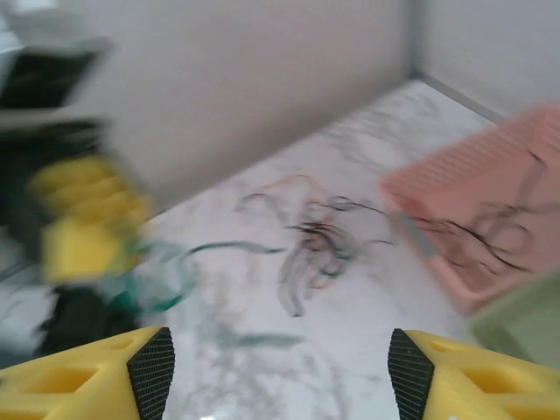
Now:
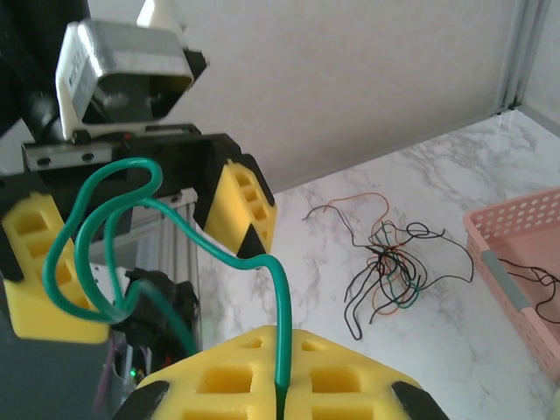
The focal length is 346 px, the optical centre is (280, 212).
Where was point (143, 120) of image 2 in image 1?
moved
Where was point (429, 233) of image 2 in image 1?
[351, 204]
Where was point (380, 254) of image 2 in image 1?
[309, 231]
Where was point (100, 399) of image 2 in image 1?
out of view
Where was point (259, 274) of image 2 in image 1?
[198, 271]
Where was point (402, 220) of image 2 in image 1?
[327, 197]
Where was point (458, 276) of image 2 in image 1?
[380, 239]
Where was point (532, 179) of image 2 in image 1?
[437, 142]
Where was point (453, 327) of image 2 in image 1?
[381, 288]
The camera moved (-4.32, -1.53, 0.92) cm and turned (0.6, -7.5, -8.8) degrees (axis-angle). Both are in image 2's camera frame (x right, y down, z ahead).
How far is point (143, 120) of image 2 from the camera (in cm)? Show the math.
Match in image 1: it moved, so can't triangulate
Depth by eye: about 17.3 cm
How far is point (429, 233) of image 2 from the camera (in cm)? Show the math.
Match in image 1: (351, 204)
Lens distortion: small
Without the rotation = (351, 204) rotated by (-0.6, 7.5, 8.8) degrees = (400, 222)
Parallax in x = 400 - 429 = -29 px
Pixels from centre = 400 - 280 = 120 px
Depth = (focal length * move right - pixels from centre * move ahead) / parallax = (346 * (-4.32) - 120 * 0.92) / (-29) = (-1494.72 - 110.4) / (-29) = -1605.12 / (-29) = 55.3 cm
